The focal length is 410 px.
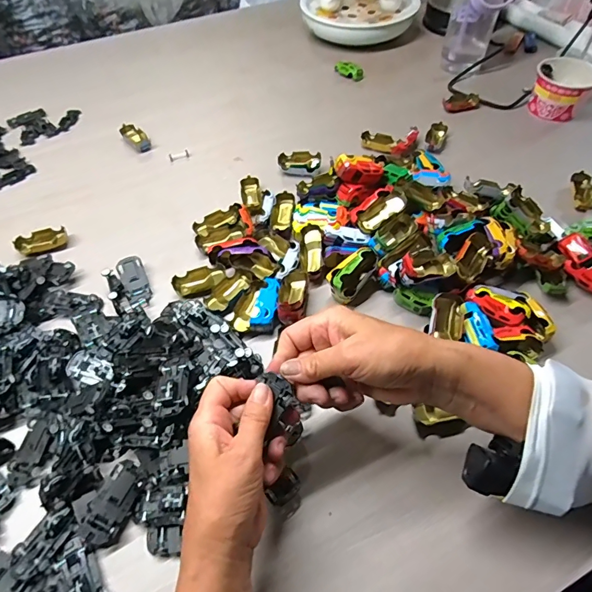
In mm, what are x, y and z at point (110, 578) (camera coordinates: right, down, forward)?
(-151, 230, 334)

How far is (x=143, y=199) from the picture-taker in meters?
0.606

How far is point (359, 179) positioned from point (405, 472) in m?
0.359

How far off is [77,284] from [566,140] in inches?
30.23

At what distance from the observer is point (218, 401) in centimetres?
32.4

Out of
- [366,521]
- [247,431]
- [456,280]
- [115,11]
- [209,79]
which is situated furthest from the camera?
[115,11]

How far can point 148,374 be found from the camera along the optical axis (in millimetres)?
409

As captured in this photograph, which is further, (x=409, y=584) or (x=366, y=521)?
(x=366, y=521)

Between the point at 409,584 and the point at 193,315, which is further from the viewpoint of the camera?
the point at 193,315

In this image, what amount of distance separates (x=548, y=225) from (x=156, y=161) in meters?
0.572

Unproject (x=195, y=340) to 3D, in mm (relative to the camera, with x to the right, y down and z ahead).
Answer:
(-110, 49, 447)

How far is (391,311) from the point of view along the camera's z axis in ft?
1.577

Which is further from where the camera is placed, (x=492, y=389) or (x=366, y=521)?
(x=366, y=521)

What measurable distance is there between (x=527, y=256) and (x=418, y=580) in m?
0.355

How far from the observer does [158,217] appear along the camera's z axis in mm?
585

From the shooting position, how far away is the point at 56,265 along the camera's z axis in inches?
20.23

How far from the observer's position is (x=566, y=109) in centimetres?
65.3

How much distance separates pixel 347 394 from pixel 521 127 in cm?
61.5

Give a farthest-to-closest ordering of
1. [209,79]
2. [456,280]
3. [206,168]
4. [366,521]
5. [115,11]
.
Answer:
[115,11] > [209,79] > [206,168] > [456,280] > [366,521]

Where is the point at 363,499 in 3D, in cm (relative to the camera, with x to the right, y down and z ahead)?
(6.0, 18.1, 36.4)

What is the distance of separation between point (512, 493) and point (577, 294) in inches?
11.32

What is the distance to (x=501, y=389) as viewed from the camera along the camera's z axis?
0.300m

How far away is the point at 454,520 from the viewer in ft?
1.159
